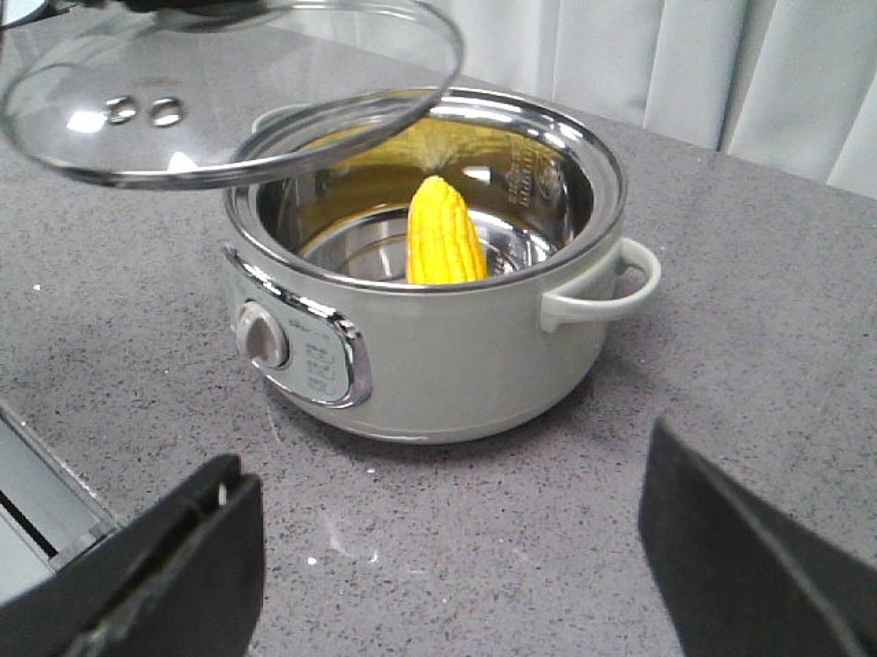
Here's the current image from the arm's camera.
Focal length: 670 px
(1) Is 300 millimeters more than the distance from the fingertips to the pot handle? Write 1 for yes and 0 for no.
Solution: 1
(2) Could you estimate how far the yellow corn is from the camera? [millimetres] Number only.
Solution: 412
